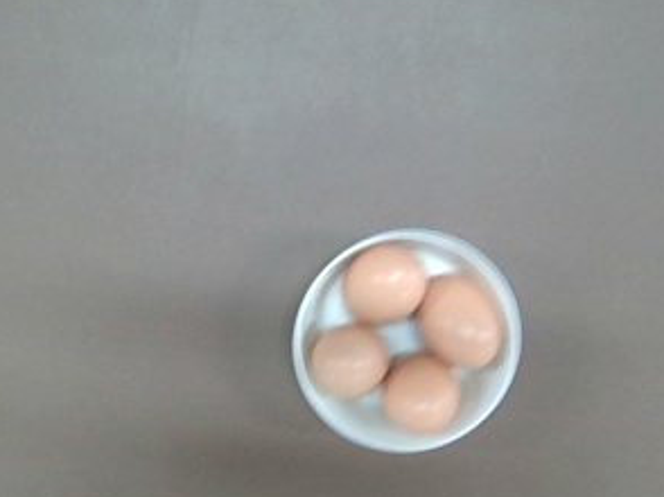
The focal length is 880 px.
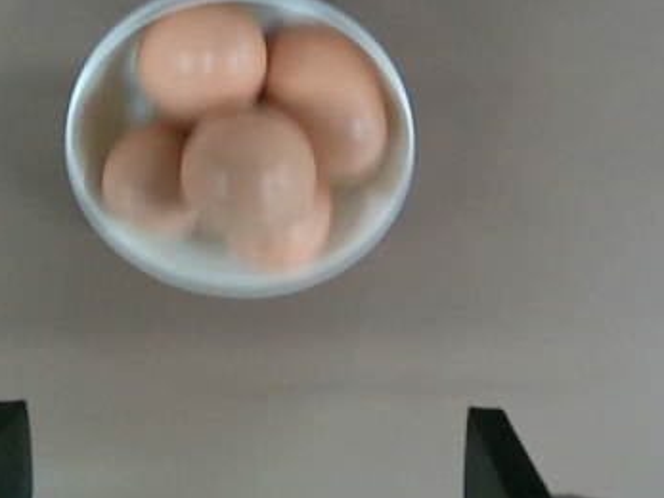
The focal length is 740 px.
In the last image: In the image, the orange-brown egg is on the left.
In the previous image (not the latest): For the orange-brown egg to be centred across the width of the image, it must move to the left.
